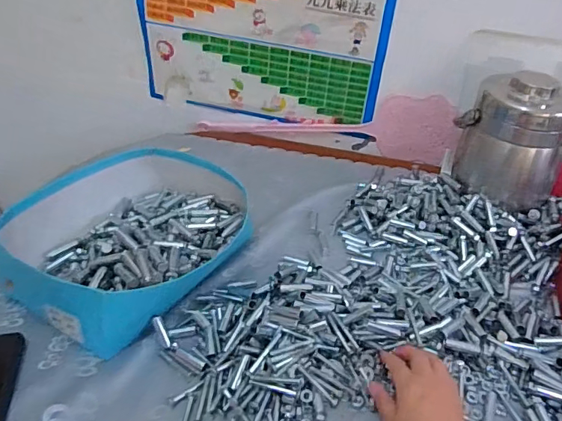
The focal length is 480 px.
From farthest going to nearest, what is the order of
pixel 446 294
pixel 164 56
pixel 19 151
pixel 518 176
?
1. pixel 19 151
2. pixel 164 56
3. pixel 518 176
4. pixel 446 294

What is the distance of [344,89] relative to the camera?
91.3 cm

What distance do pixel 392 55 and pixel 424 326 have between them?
0.510 m

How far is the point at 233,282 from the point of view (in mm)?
645

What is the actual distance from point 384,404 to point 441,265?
253mm

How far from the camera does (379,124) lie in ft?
3.040

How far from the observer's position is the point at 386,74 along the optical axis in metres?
0.869

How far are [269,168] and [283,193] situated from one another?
0.256 ft

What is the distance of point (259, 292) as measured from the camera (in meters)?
0.620

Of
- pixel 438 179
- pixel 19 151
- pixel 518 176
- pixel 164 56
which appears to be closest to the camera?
pixel 518 176

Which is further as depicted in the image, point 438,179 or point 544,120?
point 438,179

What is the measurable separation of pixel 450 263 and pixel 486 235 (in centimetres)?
7.2

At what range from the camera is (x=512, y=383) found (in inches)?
20.53

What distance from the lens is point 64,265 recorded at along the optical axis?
0.644 meters

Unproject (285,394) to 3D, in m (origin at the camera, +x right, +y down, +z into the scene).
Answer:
(0.005, 0.193, 0.498)

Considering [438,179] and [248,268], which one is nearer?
[248,268]

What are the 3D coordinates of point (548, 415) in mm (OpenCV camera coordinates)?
(290, 222, 491)

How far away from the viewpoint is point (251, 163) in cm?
87.9

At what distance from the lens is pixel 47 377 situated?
1.753 ft

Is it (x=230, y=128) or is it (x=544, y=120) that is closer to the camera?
(x=544, y=120)

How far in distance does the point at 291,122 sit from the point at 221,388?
60.6 centimetres

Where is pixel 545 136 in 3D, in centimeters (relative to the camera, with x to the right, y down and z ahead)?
(39.0, -10.9, 67.5)

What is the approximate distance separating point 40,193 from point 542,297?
2.320 ft
